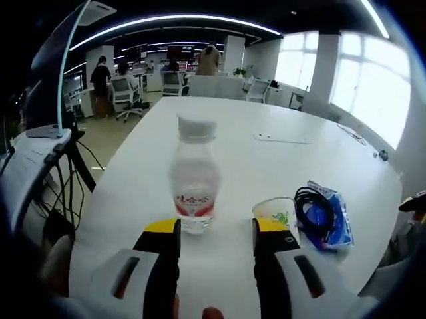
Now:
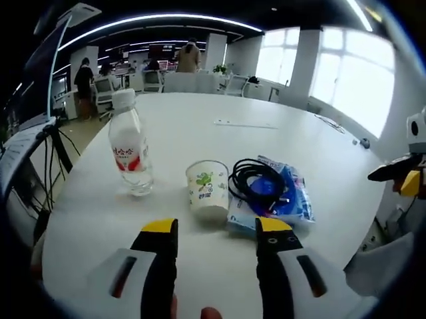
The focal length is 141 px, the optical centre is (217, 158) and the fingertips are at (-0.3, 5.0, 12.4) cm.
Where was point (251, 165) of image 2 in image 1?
[306, 193]
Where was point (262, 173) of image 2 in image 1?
[314, 199]
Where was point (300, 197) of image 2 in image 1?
[345, 223]
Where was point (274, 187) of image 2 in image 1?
[324, 214]
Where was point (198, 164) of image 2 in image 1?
[271, 201]
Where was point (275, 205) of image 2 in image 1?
[329, 234]
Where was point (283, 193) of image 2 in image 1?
[333, 221]
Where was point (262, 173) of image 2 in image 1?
[313, 200]
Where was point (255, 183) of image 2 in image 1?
[309, 211]
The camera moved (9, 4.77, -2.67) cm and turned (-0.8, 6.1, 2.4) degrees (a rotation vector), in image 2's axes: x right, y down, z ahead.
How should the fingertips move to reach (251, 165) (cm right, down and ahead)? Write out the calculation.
Same point in image 1: (306, 193)
Lens distortion: too large to triangulate
Depth by eye ~ 30.0 cm
Right of the camera ~ 7.4 cm
Down from the camera ~ 1.6 cm
From the fingertips = (right, down, depth) - fingertips = (7.4, 1.6, 30.0) - (-0.3, 5.0, 12.4) = (7.7, -3.4, 17.6) cm
Between the fingers? no
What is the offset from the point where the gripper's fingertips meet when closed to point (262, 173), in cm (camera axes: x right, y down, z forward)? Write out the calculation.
Same point in image 1: (314, 199)
Lens distortion: too large to triangulate
Depth by eye ~ 29.3 cm
Right of the camera ~ 9.9 cm
Down from the camera ~ 3.2 cm
From the fingertips = (right, down, depth) - fingertips = (9.9, 3.2, 29.3) - (-0.3, 5.0, 12.4) = (10.2, -1.8, 16.9) cm
Between the fingers? no
